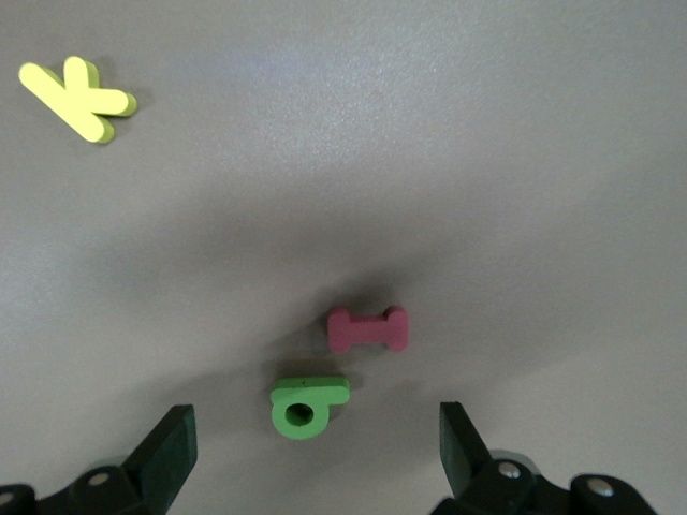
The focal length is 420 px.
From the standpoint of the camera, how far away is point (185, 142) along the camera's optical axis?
15.6 cm

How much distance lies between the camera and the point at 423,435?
183 mm

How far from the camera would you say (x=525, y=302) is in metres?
0.172

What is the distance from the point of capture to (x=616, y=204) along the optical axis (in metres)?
0.164

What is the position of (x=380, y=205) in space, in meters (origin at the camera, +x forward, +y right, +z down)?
(0.162, 0.014, -0.021)

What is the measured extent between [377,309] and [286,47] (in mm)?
105

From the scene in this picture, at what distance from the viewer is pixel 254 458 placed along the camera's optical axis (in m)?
0.183

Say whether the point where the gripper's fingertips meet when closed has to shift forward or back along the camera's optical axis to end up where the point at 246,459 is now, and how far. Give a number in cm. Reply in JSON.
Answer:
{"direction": "forward", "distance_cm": 1.9}

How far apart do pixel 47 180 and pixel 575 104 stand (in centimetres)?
20.3

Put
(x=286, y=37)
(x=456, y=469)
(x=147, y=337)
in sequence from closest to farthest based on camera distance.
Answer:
(x=456, y=469), (x=286, y=37), (x=147, y=337)

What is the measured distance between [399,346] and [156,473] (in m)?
0.094

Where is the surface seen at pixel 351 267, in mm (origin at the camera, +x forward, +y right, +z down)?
(167, 2, 3)

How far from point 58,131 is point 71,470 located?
14.4cm

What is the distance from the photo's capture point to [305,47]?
0.150 metres

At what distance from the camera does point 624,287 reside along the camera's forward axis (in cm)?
17.1

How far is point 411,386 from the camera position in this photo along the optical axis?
0.584 ft

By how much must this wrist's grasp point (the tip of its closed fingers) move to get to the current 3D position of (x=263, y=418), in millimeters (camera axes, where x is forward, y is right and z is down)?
(15, -25, 9)

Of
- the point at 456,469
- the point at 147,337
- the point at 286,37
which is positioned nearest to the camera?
the point at 456,469

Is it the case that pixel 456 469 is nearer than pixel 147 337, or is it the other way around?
pixel 456 469

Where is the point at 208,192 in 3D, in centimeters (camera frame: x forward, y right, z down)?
(15.9, -5.3, -2.6)

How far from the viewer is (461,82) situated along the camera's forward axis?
154mm

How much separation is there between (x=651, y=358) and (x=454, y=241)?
10.3 centimetres

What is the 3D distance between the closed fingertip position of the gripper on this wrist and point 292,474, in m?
0.045

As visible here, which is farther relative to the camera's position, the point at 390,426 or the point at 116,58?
the point at 390,426

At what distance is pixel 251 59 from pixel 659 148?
0.160 metres

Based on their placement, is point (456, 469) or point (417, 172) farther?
point (417, 172)

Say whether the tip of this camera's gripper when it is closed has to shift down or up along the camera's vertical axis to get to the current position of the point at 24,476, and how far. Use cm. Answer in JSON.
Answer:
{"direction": "down", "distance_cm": 3.6}
